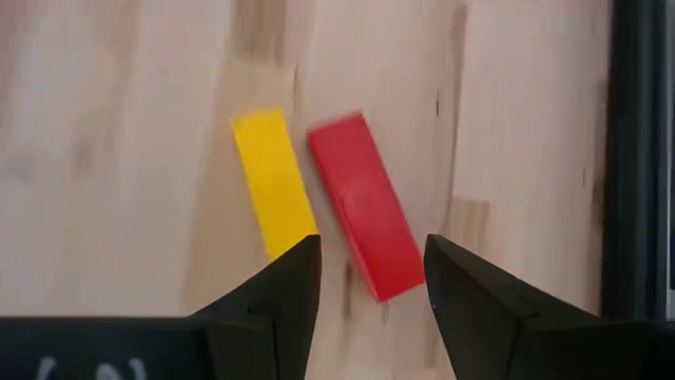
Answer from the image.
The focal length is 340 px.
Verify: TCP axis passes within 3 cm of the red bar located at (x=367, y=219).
yes
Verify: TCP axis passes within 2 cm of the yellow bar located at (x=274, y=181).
no
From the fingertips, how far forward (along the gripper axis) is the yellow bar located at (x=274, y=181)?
5.4 cm
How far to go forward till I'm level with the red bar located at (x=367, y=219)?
5.3 cm
